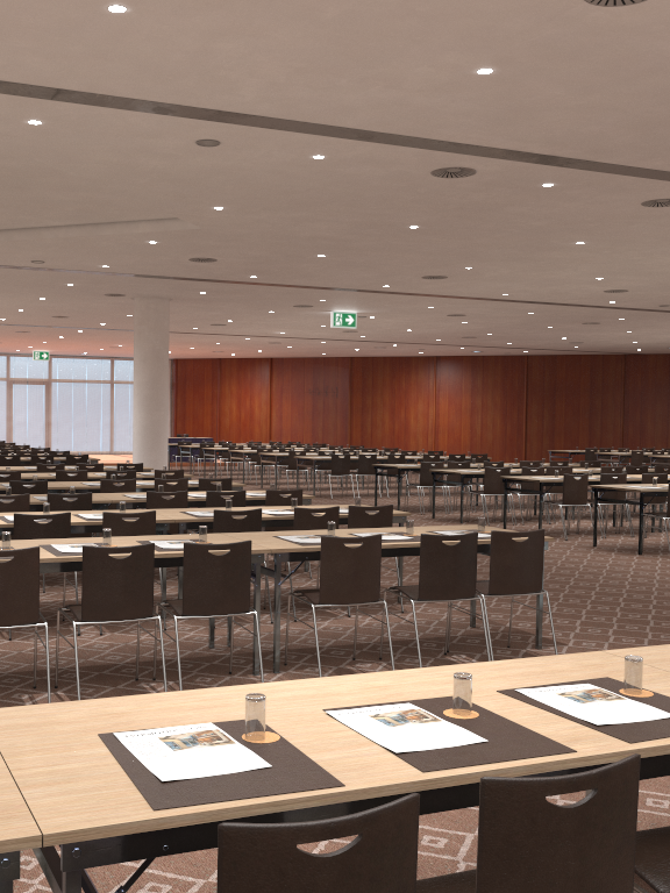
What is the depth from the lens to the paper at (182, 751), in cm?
263.9
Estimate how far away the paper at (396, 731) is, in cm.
286.6
